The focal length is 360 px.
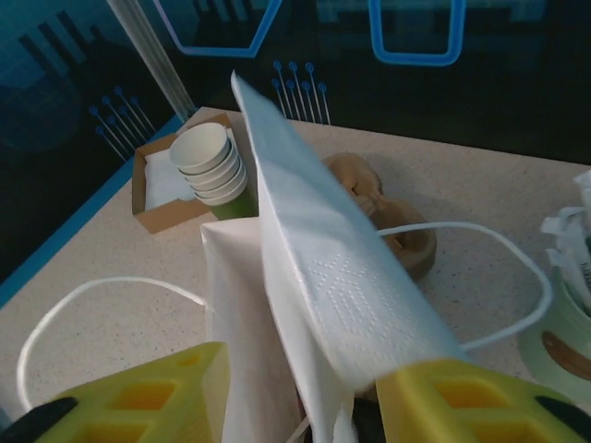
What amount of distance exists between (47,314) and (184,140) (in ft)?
1.22

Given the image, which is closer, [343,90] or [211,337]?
[211,337]

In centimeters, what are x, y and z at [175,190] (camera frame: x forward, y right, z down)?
(71.1, -23.8, -6.8)

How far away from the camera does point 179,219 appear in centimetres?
66.6

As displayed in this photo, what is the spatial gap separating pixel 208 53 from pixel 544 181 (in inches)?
26.71

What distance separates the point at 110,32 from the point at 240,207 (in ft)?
1.75

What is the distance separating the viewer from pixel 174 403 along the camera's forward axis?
6.3 centimetres

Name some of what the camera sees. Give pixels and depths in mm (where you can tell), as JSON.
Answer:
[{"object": "low cardboard tray", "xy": [162, 184], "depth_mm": 734}, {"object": "napkin", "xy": [342, 268]}]

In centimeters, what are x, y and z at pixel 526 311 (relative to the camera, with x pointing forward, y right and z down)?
(42.8, 27.5, 10.3)

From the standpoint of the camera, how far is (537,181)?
1.750ft

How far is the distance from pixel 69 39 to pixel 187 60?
0.756ft

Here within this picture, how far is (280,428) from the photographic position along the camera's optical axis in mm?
314

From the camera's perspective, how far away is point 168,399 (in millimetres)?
67

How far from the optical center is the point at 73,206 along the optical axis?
797mm

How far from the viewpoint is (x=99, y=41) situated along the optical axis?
0.75 metres

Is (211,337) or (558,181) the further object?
(558,181)

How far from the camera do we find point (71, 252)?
2.322ft
